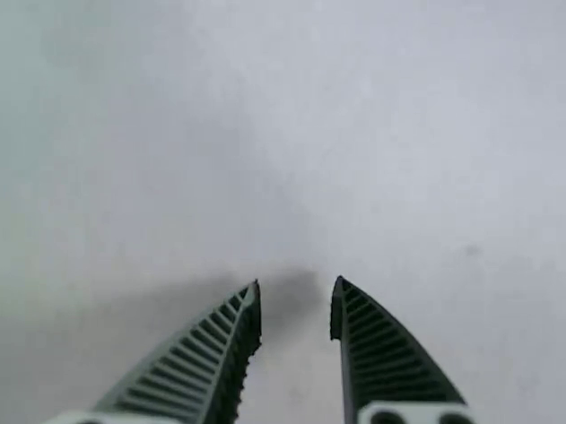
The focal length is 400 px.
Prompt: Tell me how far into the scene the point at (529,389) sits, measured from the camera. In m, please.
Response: Depth: 0.154 m.

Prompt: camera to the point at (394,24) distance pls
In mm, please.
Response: 147 mm.

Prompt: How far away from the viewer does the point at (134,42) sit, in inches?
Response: Maybe 5.3 in.

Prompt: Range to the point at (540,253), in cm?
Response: It's 15.5 cm away.

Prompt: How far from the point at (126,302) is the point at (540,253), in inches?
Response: Roughly 6.0 in.

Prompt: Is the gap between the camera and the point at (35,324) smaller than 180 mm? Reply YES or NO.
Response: YES

